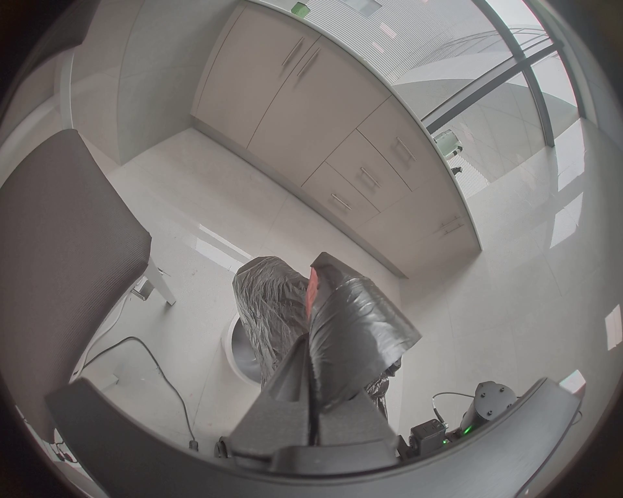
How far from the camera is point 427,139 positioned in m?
0.581

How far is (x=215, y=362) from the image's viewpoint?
17.41 inches

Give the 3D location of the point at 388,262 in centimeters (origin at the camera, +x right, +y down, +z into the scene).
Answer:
(65.3, 11.0, 133.3)

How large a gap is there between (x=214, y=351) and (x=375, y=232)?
1.080 metres

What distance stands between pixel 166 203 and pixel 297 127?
26.30 inches

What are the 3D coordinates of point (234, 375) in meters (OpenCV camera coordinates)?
(-0.261, 0.433, 0.456)

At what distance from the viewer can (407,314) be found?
4.138ft

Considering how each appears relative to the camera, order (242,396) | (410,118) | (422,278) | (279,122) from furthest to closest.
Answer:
(422,278) > (279,122) > (410,118) > (242,396)

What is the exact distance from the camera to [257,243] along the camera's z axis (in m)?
0.749

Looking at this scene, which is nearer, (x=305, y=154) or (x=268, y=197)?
(x=305, y=154)

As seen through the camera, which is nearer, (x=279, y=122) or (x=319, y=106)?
(x=319, y=106)

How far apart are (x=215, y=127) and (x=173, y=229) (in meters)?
0.624

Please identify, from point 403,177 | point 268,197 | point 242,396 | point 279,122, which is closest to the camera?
point 242,396

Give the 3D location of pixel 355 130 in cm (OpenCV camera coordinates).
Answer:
(20.2, -53.2, 64.6)

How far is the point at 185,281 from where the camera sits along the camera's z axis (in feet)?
1.630

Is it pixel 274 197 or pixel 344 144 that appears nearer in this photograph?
pixel 344 144

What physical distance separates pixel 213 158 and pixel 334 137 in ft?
2.152

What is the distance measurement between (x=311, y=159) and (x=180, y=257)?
742 mm

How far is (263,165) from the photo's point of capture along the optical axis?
90.8 centimetres

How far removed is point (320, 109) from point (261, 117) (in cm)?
29.0

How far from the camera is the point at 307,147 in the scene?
2.469ft

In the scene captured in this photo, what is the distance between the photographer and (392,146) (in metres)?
0.656

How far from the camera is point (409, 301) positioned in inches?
50.46
